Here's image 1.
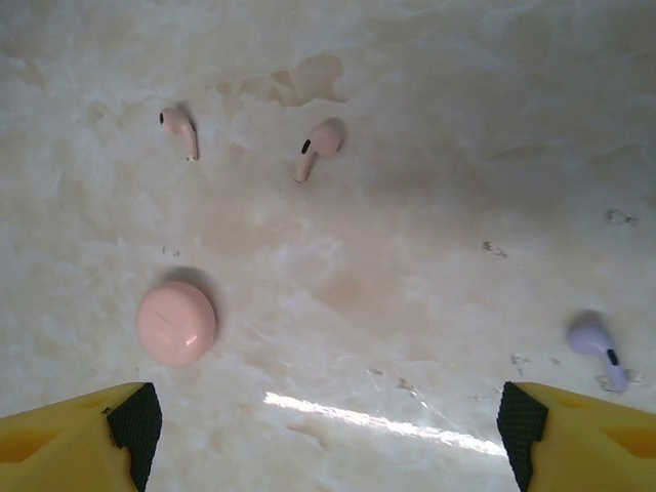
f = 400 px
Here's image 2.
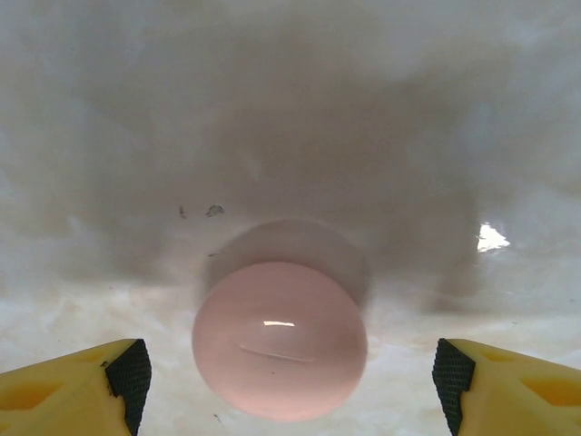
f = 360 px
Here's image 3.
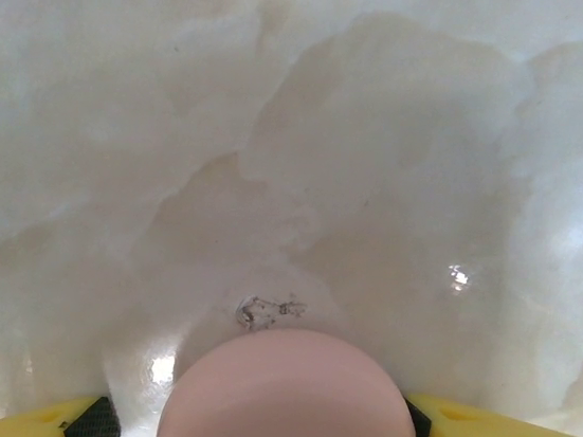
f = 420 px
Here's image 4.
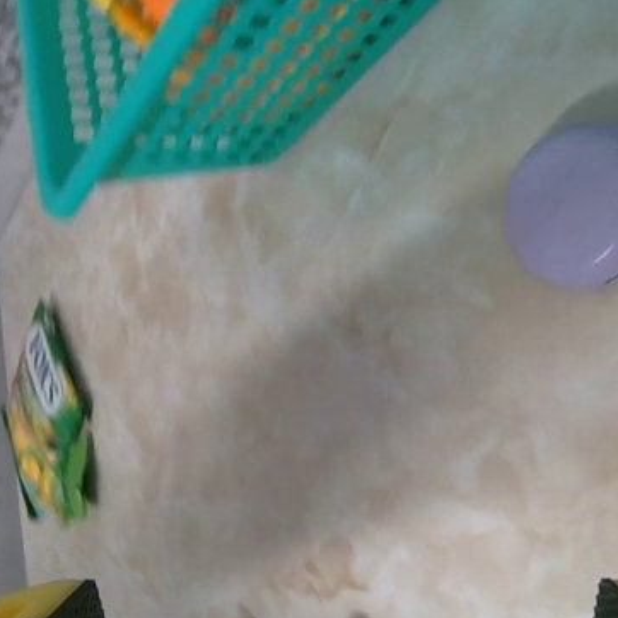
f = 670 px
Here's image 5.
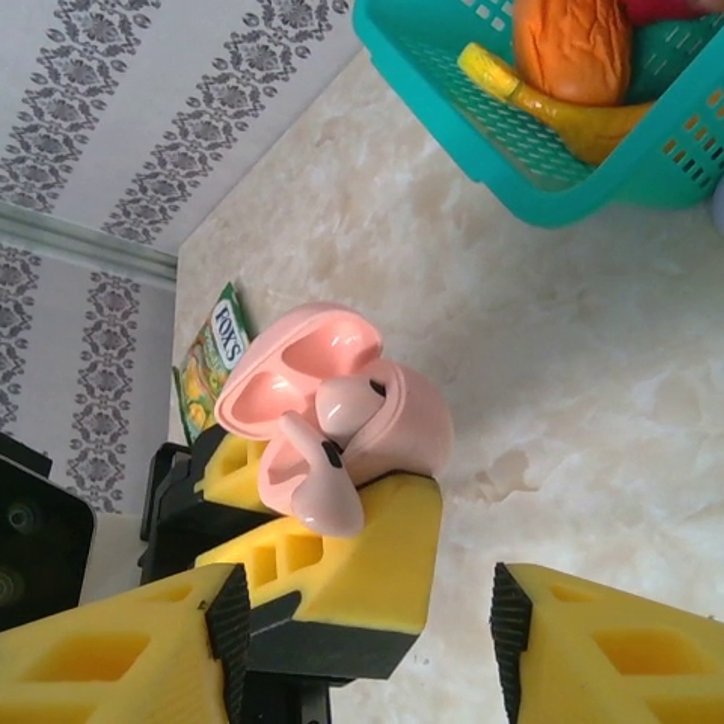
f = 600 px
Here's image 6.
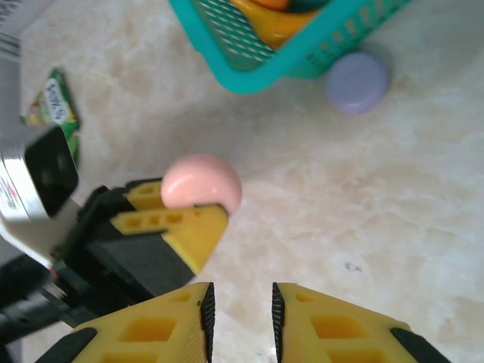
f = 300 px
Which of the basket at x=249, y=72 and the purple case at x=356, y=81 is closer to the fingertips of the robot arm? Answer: the basket
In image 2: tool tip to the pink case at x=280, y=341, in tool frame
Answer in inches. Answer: left 0.1 inches / up 0.2 inches / forward 0.0 inches
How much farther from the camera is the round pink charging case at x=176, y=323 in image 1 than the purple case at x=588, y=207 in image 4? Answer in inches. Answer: 1.4 inches
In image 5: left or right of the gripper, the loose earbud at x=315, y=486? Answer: left
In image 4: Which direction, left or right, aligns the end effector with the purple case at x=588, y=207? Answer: right
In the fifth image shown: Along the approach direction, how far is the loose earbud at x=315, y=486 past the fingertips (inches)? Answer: about 1.1 inches
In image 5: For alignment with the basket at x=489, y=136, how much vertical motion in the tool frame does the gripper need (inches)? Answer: up 2.0 inches
